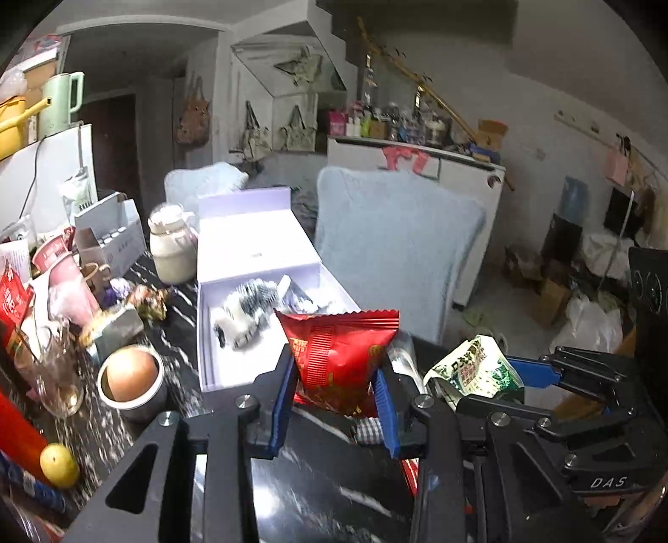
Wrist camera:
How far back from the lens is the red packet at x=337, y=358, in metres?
approx. 0.094 metres
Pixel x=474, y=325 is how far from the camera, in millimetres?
approx. 1506 millimetres
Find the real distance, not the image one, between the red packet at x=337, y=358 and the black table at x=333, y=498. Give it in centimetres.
approx. 20.7 centimetres
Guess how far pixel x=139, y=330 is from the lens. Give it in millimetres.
approx. 339 millimetres
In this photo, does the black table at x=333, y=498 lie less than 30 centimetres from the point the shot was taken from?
yes
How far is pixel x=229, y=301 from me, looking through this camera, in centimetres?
approx. 34.3 centimetres
